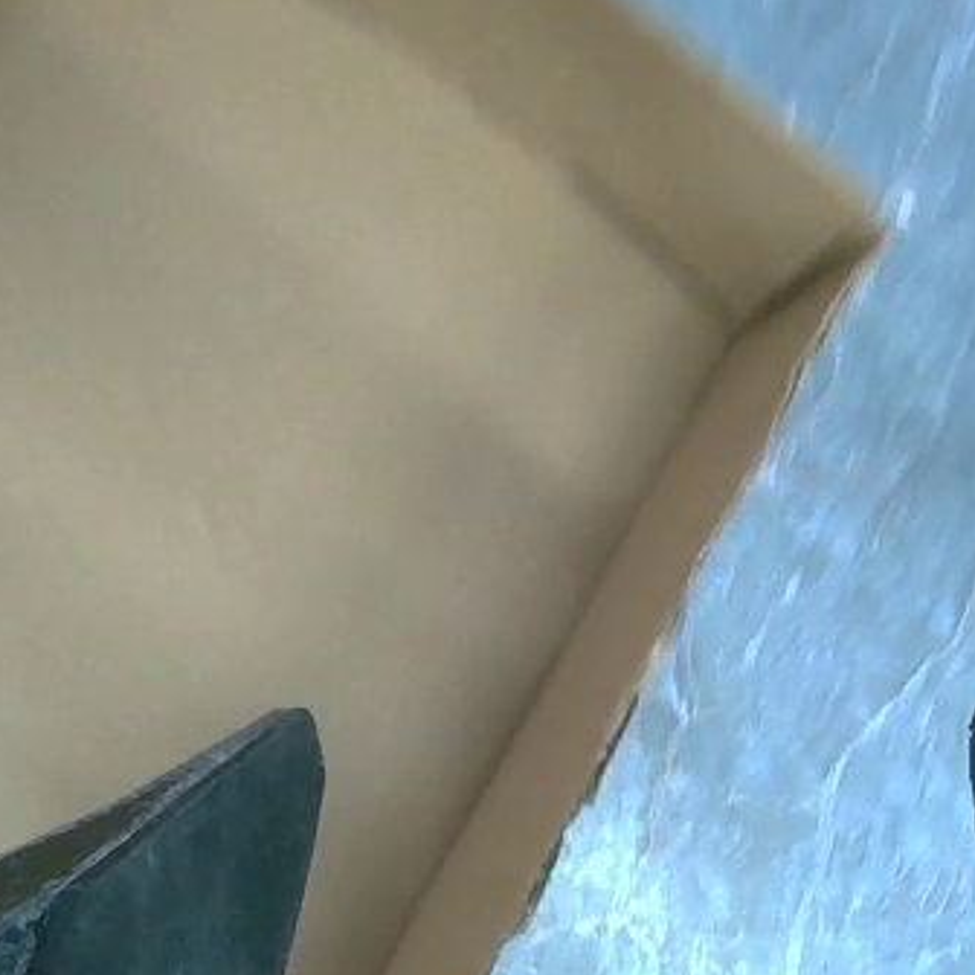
(1) is the cardboard at (245, 300) more right than the gripper fingers
Return JSON.
Solution: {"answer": false}
(2) How far ahead of the fingertips is the cardboard at (245, 300), measured along the gripper's pointing direction (cm)? Return JSON.
Solution: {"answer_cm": 13.3}
